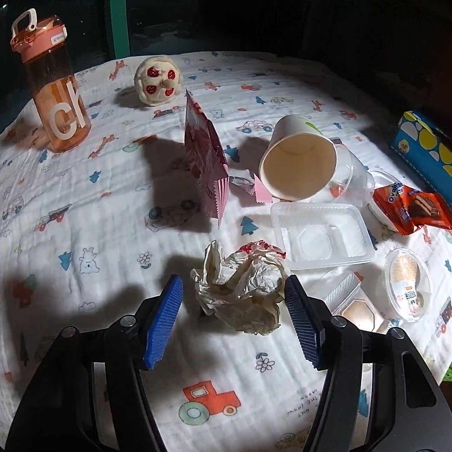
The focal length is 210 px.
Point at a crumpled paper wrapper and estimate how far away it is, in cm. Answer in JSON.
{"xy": [242, 290], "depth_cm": 11.4}
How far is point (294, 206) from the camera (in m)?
0.190
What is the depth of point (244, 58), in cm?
45.8
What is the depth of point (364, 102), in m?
0.410
